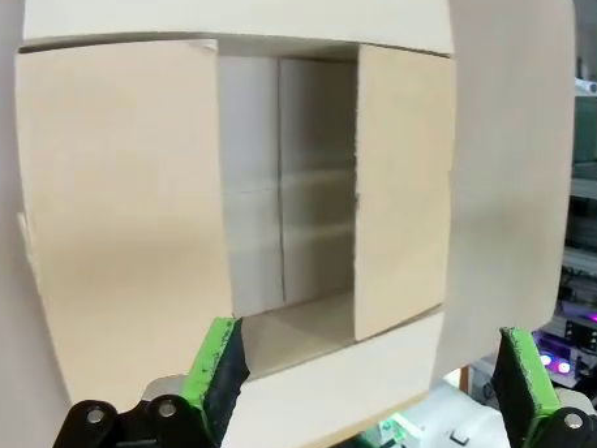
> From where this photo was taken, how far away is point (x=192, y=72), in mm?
283 millimeters.
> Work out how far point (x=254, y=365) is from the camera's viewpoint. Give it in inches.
14.4 inches.
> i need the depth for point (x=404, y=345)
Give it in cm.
43.1 centimeters.
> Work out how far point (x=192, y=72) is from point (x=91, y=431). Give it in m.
0.239 meters.
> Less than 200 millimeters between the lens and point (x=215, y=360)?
Yep.
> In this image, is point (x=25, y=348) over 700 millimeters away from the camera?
Nope.
